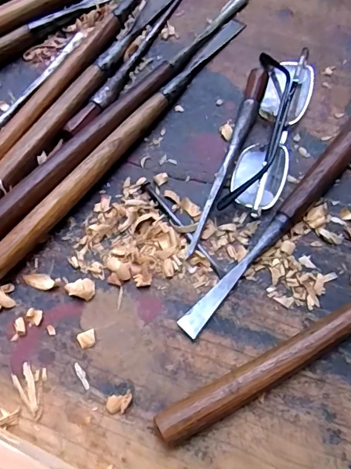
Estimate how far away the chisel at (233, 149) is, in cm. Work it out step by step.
Endpoints: (257, 67), (189, 258)
Actual size ≈ 13.4 cm
Size in the image = √((257 − 189)² + (258 − 67)²) = 203 px
Focal length ≈ 460 px
Depth = focal length × actual size / size in the image = 460 × 13.4 / 203 = 30.4 cm
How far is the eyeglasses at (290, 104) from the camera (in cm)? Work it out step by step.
Endpoints: (305, 47), (255, 217)
Actual size ≈ 11.7 cm
Size in the image = √((305 − 255)² + (217 − 47)²) = 177 px
Depth = focal length × actual size / size in the image = 460 × 11.7 / 177 = 30.4 cm
